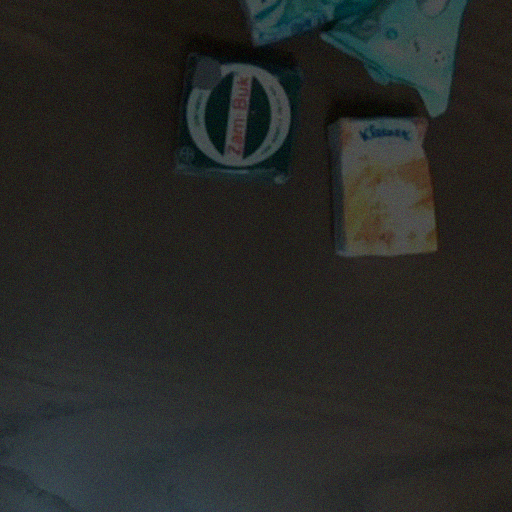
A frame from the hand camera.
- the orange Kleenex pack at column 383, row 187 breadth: 5.3 cm.
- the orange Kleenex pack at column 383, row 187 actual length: 7.4 cm.
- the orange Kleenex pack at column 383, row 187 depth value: 35.6 cm.
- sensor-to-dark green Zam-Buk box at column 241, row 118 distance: 36.2 cm.
